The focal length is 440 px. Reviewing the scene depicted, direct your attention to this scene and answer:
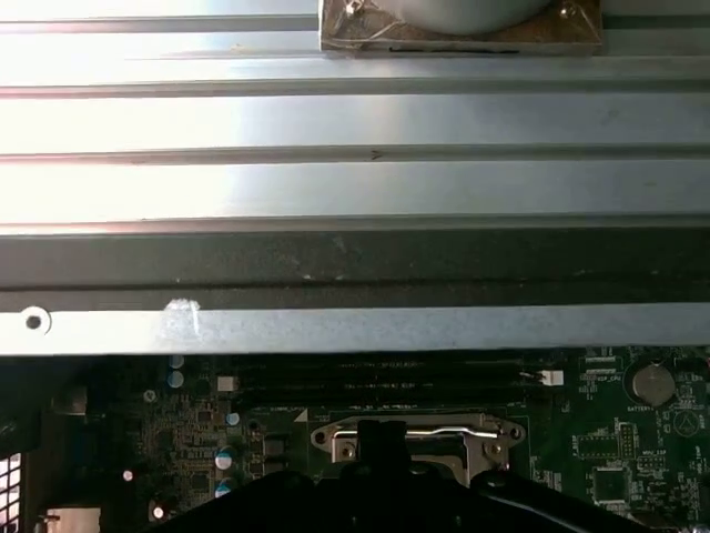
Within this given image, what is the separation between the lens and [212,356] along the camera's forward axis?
212 millimetres

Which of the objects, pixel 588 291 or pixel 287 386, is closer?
pixel 588 291

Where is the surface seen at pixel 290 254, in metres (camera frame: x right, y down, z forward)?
(-0.009, -0.003, 0.067)

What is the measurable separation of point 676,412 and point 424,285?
21.8 cm

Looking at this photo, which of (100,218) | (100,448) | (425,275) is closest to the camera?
(425,275)

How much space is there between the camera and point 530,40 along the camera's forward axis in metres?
0.246

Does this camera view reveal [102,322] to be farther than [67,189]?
No

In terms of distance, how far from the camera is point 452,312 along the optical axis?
6.7cm

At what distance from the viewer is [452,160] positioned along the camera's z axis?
250 millimetres

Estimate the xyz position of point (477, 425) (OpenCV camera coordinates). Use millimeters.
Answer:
(60, 73, 209)

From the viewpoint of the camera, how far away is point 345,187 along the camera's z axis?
0.249 metres

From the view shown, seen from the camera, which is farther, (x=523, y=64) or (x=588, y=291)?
(x=523, y=64)

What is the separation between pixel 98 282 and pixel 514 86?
0.829ft

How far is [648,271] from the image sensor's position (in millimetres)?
68

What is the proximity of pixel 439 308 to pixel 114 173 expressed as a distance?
24.0 cm

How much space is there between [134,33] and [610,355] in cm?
31.4

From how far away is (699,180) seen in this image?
24.8cm

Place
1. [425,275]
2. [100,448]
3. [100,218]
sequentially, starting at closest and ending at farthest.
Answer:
1. [425,275]
2. [100,448]
3. [100,218]

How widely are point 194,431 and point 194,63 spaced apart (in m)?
0.202

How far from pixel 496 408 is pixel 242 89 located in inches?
8.66

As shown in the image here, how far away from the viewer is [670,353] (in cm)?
21.3

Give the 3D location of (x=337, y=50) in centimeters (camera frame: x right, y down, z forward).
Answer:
(-0.8, -12.7, 25.1)

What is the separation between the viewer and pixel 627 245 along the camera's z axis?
6.8cm
